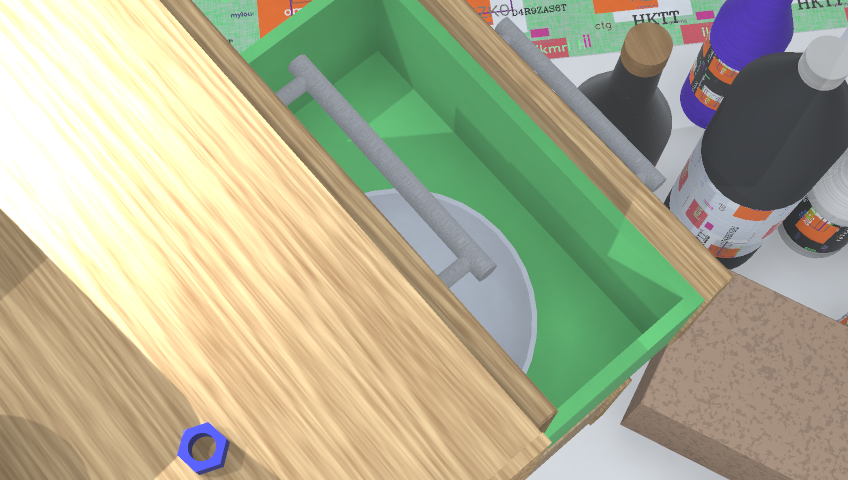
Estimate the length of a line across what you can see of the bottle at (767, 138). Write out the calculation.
Real span ≈ 8.5 cm
Opposite edges: (723, 99), (816, 181)
Apparent span = √((816 − 723)² + (181 − 99)²) = 124 px
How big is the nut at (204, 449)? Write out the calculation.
Real span ≈ 2.0 cm
Opposite edges: (184, 430), (222, 466)
Apparent span = √((222 − 184)² + (466 − 430)²) = 52 px
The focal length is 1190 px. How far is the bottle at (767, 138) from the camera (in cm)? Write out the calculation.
Depth = focal length × real span / apparent span = 1190 × 8.5 / 124 = 81.6 cm
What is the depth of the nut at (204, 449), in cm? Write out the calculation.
Depth = focal length × real span / apparent span = 1190 × 2.0 / 52 = 45.8 cm
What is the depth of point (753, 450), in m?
0.868
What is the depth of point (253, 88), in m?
0.493
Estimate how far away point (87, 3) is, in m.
0.497
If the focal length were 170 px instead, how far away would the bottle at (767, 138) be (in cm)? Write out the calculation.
Depth = focal length × real span / apparent span = 170 × 8.5 / 124 = 11.7 cm
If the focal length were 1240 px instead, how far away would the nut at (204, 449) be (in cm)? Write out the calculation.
Depth = focal length × real span / apparent span = 1240 × 2.0 / 52 = 47.7 cm
